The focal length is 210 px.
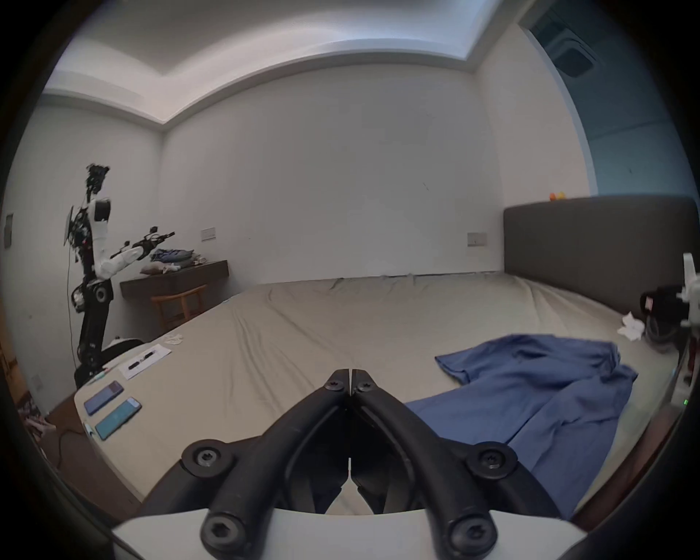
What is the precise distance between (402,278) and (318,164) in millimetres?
1019

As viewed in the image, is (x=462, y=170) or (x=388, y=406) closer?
(x=388, y=406)

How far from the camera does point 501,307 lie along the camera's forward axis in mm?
712

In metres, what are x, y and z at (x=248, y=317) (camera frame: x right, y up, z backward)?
(-0.461, -0.165, -0.856)

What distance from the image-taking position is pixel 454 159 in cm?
125.8

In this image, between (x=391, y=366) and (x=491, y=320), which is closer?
(x=391, y=366)

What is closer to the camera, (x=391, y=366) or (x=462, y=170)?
(x=391, y=366)

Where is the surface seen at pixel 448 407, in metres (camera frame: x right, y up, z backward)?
(0.177, -0.228, -0.303)

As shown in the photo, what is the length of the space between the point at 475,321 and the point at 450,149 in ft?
4.33

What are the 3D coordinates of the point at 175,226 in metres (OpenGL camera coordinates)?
(-1.729, 0.539, -1.527)

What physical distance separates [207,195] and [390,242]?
5.277 ft

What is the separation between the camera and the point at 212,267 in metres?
1.38

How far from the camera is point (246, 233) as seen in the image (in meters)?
1.49

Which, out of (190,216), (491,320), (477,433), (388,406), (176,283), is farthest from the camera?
(190,216)

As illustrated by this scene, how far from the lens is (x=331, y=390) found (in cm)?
8.7

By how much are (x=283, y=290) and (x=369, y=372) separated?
1004 mm

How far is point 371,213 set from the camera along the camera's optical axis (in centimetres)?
140.2

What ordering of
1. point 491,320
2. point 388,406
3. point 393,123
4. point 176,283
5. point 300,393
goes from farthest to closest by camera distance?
1. point 393,123
2. point 176,283
3. point 491,320
4. point 300,393
5. point 388,406

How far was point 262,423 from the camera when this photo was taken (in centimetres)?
30.4

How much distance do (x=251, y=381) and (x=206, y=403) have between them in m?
0.12

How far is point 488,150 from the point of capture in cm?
120.1

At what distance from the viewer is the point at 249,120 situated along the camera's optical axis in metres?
1.28

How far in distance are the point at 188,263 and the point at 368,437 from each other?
1.78 metres
